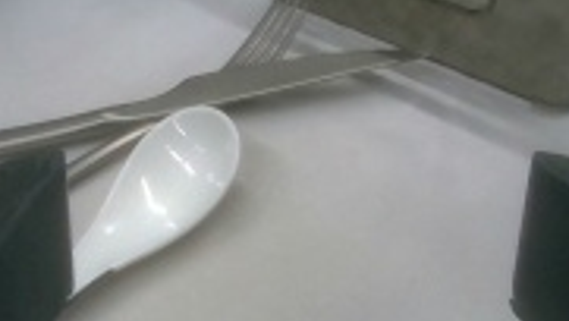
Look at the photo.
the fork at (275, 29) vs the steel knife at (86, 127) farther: fork
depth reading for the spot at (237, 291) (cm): 21.7
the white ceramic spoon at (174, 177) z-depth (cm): 24.0
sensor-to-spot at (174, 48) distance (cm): 31.3
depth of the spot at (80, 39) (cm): 32.7
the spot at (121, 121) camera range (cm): 27.0
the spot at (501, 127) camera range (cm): 25.6
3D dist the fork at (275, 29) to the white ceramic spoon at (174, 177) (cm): 10.3
